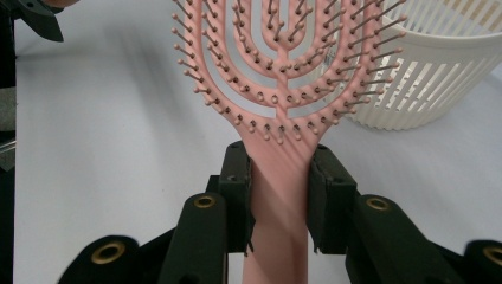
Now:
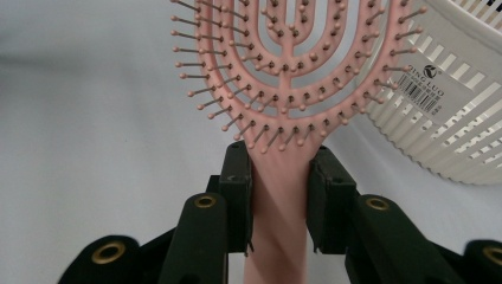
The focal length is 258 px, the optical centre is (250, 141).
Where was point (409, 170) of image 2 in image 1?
[343, 125]
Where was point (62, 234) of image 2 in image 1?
[83, 193]
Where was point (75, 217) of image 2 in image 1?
[91, 181]
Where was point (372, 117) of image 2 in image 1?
hidden
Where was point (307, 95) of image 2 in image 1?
moved
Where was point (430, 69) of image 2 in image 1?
hidden
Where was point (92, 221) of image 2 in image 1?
[102, 183]
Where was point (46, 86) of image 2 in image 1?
[66, 95]
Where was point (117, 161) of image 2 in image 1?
[118, 142]
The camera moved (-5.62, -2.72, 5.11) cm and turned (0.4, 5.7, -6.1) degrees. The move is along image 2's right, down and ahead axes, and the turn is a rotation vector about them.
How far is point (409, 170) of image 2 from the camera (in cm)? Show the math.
Same point in image 1: (343, 125)
Lens distortion: small
Corrected for the turn = (343, 125) rotated by (-0.4, -5.7, 6.1) degrees = (316, 136)
Parallax in x = 316 − 409 = -93 px
Pixels from centre = 316 − 250 = 66 px
Depth = (focal length × move right − pixels from centre × move ahead) / parallax = (258 × (-5.62) − 66 × 5.11) / (-93) = (-1449.96 − 337.26) / (-93) = -1787.22 / (-93) = 19.2 cm
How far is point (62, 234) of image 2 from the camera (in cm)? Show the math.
Same point in image 1: (83, 193)
Lens distortion: small
Corrected for the turn = (83, 193) rotated by (-0.4, -5.7, 6.1) degrees = (39, 178)
Parallax in y = 178 − 234 = -56 px
Pixels from centre = 178 − 141 = 37 px
Depth = (focal length × move down − pixels from centre × move ahead) / parallax = (258 × (-2.72) − 37 × 5.11) / (-56) = (-701.76 − 189.07) / (-56) = -890.83 / (-56) = 15.9 cm
